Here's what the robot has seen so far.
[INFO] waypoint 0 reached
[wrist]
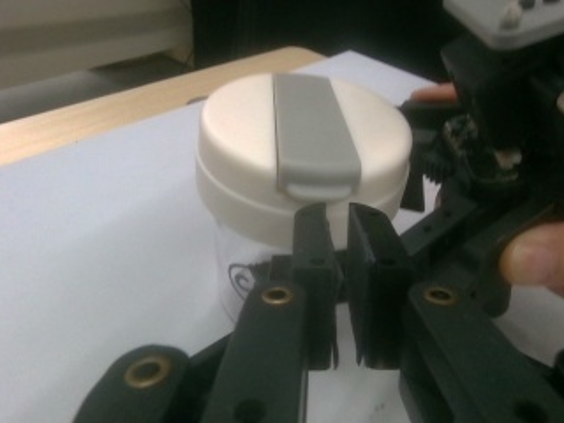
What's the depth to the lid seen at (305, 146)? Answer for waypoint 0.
Estimated at 0.113 metres.

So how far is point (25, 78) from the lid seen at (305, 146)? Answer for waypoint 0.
About 1.581 metres, straight-line.

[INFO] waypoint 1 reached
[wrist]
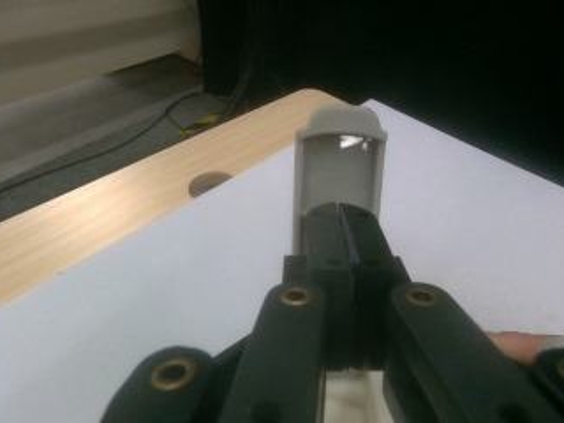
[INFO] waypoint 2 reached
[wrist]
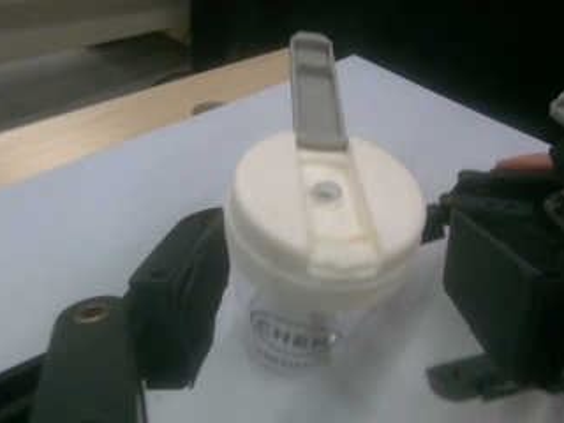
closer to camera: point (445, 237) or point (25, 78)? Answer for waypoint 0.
Should be point (445, 237).

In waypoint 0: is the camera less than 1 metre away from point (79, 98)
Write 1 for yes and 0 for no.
0

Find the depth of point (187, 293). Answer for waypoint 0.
Roughly 0.216 metres from the viewpoint.

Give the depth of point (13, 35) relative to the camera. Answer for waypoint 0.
The camera is 1.252 metres from point (13, 35).

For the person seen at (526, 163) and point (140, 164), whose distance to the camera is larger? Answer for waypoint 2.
Point (140, 164) sits farther back.

